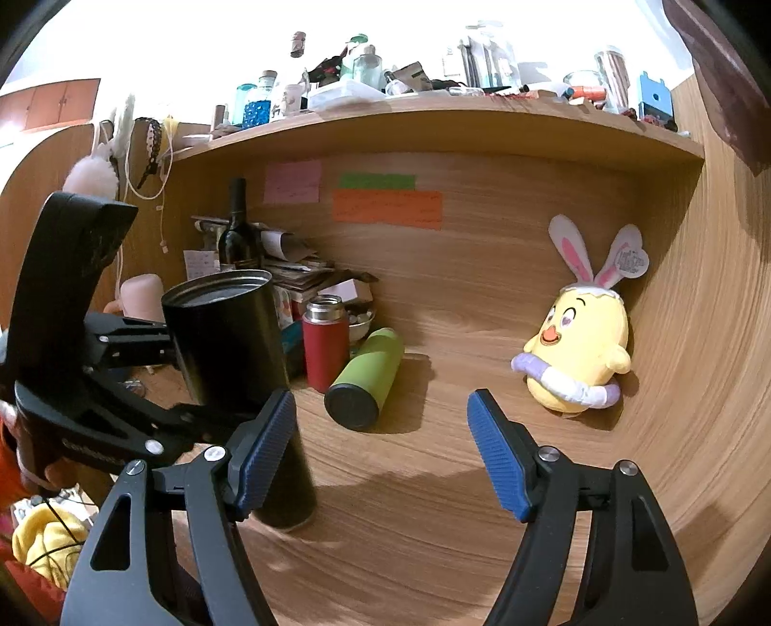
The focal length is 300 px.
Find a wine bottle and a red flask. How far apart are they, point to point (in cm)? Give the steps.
Wine bottle: at (239, 248), depth: about 42.6 cm
Red flask: at (325, 320), depth: about 36.6 cm
Offset in the image plane: about 19.2 cm
Depth offset = 42.6 - 36.6 = 6.0 cm
Distance = sqrt(offset in the image plane^2 + depth offset^2) = sqrt(19.2^2 + 6.0^2) = 20.1 cm
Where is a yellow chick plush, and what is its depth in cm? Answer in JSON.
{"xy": [571, 361], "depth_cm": 30.1}
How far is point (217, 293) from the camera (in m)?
0.141
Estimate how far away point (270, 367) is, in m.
0.144
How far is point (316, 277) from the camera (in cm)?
51.2
